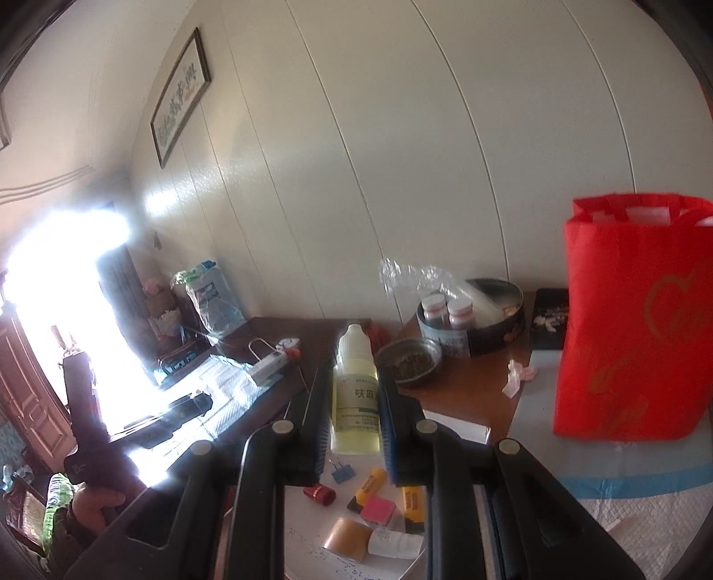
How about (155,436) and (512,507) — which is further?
(155,436)

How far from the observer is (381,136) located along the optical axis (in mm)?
673

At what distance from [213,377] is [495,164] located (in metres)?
1.178

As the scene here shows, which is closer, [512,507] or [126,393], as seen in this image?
[512,507]

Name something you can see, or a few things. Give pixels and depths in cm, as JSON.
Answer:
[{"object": "upright pale-yellow plastic dropper bottle", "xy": [355, 392], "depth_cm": 10.4}]

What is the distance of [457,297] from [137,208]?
3.793 metres

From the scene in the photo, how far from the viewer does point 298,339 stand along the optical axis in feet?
3.318

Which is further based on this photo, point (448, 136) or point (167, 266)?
point (167, 266)

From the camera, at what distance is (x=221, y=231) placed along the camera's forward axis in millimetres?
1423

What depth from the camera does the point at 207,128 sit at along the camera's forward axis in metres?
1.091

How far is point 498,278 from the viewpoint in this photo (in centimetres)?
67.5

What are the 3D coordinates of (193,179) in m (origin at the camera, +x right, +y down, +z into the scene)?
(-1.002, -0.752, 1.377)

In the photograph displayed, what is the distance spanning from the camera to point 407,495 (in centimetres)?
28.6

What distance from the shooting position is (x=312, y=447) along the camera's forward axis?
0.071 meters

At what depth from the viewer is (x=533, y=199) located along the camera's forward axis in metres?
0.524

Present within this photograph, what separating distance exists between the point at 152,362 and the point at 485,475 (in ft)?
10.591

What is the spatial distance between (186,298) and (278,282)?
5.767 feet

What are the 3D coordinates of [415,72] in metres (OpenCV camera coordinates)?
(0.160, -0.586, 0.516)
